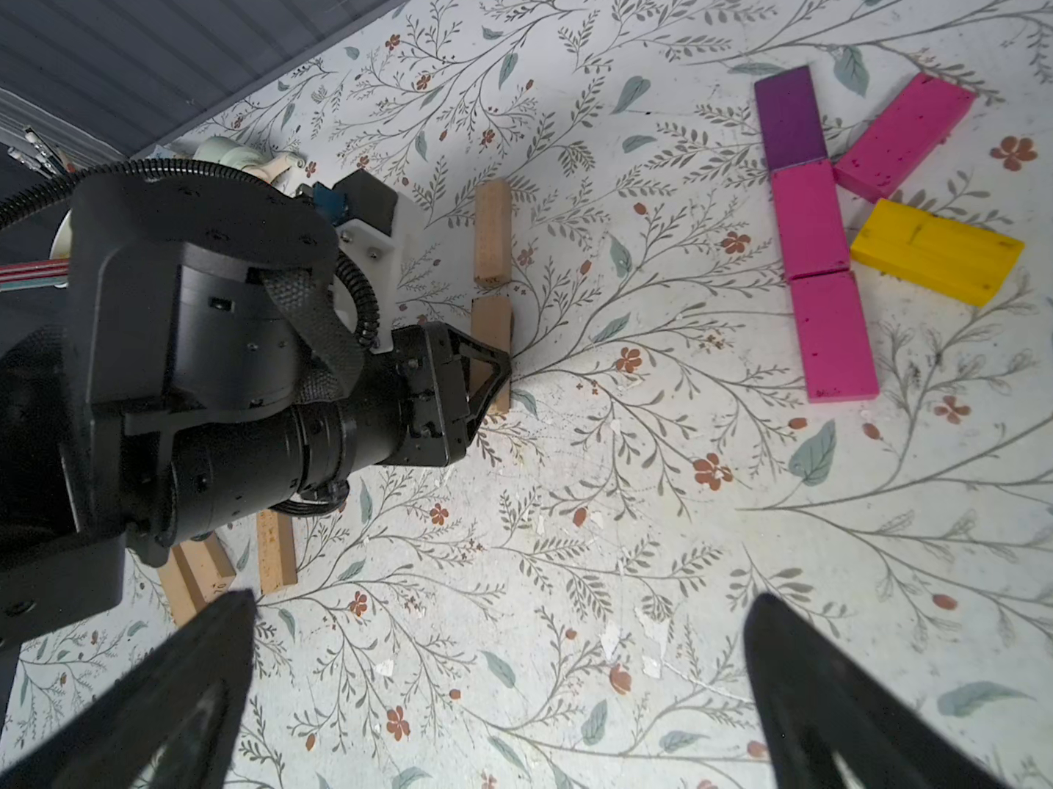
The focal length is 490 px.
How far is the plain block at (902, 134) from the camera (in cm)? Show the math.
True span ≈ 3.1 cm
Opposite edges: (880, 114), (926, 156)
Span in the image = sqrt((926 - 880)^2 + (156 - 114)^2) = 62 px
Distance from the camera = focal length * true span / span in the image = 490 * 3.1 / 62 = 24.5 cm
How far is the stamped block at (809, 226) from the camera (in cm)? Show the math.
True span ≈ 6.0 cm
Opposite edges: (796, 166), (820, 273)
Span in the image = sqrt((820 - 796)^2 + (273 - 166)^2) = 110 px
Distance from the camera = focal length * true span / span in the image = 490 * 6.0 / 110 = 26.7 cm
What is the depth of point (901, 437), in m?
0.239
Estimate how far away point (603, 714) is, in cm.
26.9
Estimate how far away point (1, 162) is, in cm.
66.3
